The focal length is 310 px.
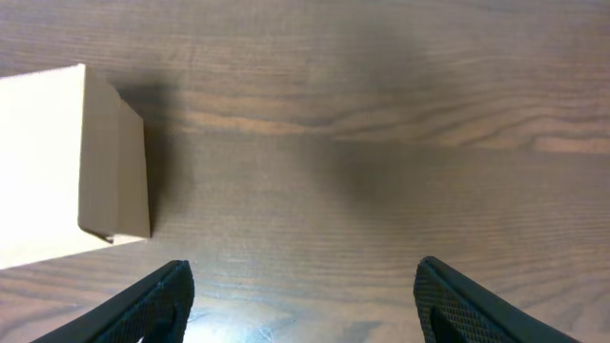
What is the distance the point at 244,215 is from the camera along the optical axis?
31.2cm

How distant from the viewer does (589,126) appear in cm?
34.7

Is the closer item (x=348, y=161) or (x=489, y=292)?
(x=489, y=292)

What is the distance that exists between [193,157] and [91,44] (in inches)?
7.90

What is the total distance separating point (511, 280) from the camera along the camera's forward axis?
29.7 cm

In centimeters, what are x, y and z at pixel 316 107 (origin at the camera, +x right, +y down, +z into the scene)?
(1.7, -7.1, 34.9)

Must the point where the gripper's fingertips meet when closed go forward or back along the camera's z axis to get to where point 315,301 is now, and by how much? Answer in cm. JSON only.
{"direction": "forward", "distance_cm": 19.5}

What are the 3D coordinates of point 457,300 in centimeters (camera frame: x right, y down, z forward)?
(3.6, 3.0, 7.1)

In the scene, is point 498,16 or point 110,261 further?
point 498,16

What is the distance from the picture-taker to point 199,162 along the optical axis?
32.8 cm

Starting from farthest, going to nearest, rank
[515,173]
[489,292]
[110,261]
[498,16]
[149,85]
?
1. [498,16]
2. [149,85]
3. [515,173]
4. [110,261]
5. [489,292]

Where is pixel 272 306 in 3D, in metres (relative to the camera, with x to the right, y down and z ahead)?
(-0.028, 0.127, 0.288)

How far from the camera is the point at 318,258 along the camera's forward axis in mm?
301

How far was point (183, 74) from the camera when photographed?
14.13 inches

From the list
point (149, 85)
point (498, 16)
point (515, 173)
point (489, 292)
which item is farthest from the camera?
point (498, 16)

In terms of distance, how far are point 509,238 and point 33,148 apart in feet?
1.369

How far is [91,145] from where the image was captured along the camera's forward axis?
0.745 feet

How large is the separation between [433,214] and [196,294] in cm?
24.5

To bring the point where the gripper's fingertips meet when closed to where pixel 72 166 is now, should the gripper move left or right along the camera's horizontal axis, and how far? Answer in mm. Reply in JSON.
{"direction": "left", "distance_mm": 157}

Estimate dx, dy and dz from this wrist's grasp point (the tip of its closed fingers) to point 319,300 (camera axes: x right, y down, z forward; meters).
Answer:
(0.017, 0.088, 0.195)

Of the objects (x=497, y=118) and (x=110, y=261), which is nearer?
(x=110, y=261)

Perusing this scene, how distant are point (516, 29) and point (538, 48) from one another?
0.117 feet

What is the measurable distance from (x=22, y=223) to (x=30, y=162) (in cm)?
4.3

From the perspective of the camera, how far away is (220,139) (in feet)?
1.102

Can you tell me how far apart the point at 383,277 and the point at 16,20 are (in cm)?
52.3

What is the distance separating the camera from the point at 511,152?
33.6 cm

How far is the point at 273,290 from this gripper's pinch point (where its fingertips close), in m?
0.214
